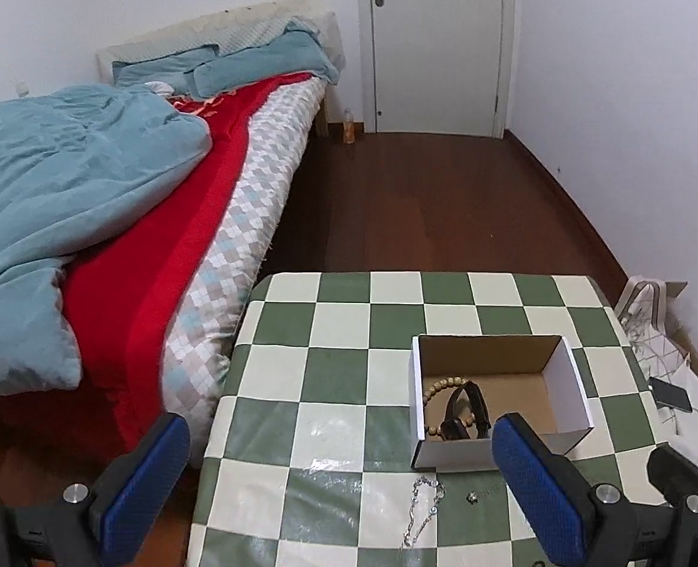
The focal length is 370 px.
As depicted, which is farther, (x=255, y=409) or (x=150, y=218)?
(x=150, y=218)

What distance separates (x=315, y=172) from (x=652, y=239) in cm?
156.5

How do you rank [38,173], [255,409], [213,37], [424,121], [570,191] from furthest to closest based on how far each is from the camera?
1. [424,121]
2. [213,37]
3. [570,191]
4. [38,173]
5. [255,409]

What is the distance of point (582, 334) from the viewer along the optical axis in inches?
17.91

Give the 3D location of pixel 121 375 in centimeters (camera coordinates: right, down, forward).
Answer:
(-30.1, 11.8, 40.9)

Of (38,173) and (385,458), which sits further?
(38,173)

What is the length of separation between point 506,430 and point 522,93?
2.36 metres

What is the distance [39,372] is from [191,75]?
1.94 metres

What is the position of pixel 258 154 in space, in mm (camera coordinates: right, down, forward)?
(-232, -340, 902)

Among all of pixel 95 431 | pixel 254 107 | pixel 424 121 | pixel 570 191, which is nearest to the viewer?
pixel 95 431

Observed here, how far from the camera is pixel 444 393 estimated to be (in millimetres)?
403

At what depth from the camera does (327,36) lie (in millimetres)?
1778

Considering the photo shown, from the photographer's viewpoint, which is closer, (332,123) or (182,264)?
(182,264)

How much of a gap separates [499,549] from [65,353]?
0.56m

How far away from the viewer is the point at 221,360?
47.7cm

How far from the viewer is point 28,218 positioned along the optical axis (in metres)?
0.44

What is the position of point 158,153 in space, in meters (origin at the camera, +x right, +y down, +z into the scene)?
(-0.411, -0.290, 0.693)

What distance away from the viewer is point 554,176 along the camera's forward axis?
1648 mm

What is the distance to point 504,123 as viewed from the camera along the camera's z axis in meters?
2.17

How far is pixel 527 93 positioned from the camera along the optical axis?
5.865ft

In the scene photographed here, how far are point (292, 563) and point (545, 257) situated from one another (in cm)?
137.1

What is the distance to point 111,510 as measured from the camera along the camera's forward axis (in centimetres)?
5.7

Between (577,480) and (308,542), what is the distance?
1.015 ft
